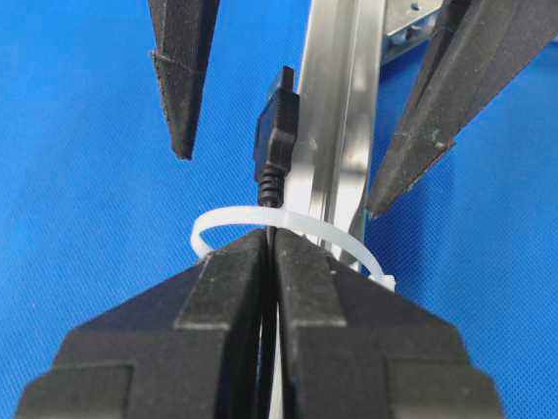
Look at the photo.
Give the depth of the surface at column 12, row 50 relative to the camera. Round it.
28 cm.
Tell me how far into the scene the surface at column 506, row 269 sits, measured from the camera. Round it.
23 cm.
What's the range from the camera to the surface at column 76, row 232? Round it.
24 cm.
In this picture, how far from the camera is the surface at column 77, row 37? Round it.
28 cm.
Depth reading at the surface at column 400, row 17? Round it.
26 cm.
Using depth, how far is the surface at column 400, row 17 from the surface at column 486, row 208? Round it.
8 cm.
From the camera's point of view, is the surface at column 453, row 208 more than 40 cm away?
No.
